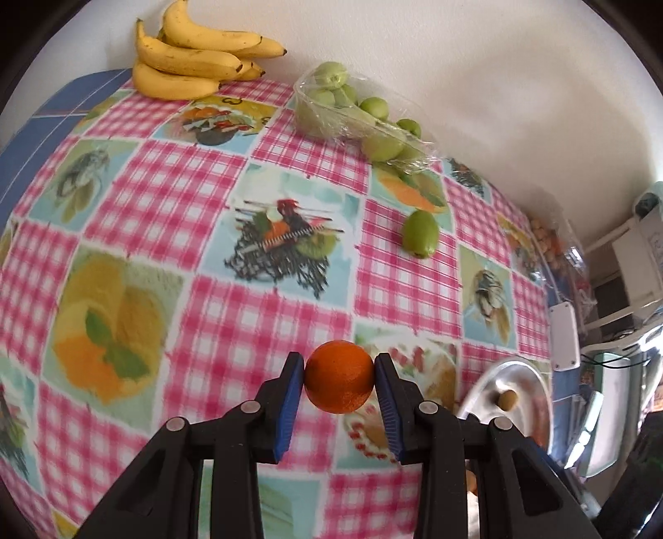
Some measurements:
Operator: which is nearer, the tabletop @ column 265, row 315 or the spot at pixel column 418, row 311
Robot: Going with the tabletop @ column 265, row 315.
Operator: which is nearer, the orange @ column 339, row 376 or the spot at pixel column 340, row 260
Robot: Going with the orange @ column 339, row 376.
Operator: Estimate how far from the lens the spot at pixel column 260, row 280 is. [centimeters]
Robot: It's 18.1 centimeters away.
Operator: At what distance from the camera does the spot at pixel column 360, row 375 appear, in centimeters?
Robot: Estimated at 11.0 centimeters.
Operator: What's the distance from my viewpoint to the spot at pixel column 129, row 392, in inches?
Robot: I'd estimate 4.7 inches.
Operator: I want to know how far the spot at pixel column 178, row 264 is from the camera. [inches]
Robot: It's roughly 6.3 inches from the lens.
